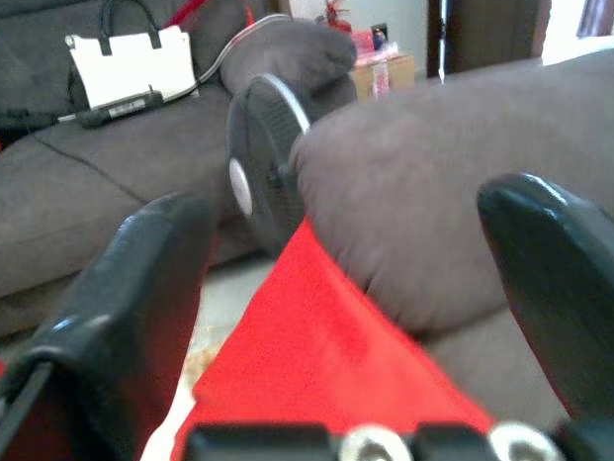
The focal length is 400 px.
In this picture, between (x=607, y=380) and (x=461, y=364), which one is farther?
(x=461, y=364)

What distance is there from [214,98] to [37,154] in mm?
412

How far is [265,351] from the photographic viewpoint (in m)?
0.403

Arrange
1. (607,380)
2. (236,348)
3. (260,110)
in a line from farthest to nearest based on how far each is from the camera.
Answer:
(260,110)
(236,348)
(607,380)

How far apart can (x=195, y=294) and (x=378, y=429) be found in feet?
0.157

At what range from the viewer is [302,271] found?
0.406 m

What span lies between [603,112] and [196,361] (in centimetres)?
83.6

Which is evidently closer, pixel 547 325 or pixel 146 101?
pixel 547 325

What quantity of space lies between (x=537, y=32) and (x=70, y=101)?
49.86 inches

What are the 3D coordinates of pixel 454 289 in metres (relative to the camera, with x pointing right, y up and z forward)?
(0.122, -0.049, 0.334)

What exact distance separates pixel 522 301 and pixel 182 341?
0.236 feet

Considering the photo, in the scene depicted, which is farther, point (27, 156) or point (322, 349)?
point (27, 156)

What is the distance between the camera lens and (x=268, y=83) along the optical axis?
0.599 metres

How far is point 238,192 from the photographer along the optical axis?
69.3 centimetres

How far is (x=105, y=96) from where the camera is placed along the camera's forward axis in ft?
3.255

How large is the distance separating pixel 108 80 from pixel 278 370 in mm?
929

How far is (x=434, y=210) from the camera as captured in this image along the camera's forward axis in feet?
1.115

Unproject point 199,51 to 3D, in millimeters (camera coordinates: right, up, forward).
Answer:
(-306, 506, 1126)

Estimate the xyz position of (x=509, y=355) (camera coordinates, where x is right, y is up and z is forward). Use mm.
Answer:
(163, -101, 325)

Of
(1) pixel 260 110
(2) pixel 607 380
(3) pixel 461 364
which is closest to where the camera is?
(2) pixel 607 380

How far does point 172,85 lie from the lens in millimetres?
1013

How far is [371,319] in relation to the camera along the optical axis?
1.046ft

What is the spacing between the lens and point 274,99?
0.592m
